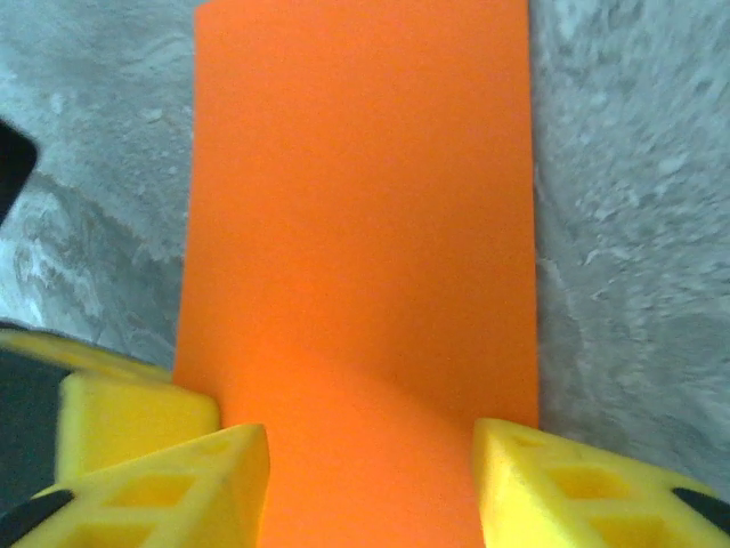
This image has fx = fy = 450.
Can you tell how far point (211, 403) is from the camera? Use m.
0.129 metres.
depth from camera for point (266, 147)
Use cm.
12.9 centimetres, roughly.
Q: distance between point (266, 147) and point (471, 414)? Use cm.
9.1 centimetres or so.
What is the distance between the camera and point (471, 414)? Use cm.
The depth is 10.1 centimetres.
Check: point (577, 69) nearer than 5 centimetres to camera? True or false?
false
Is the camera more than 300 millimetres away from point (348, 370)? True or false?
false
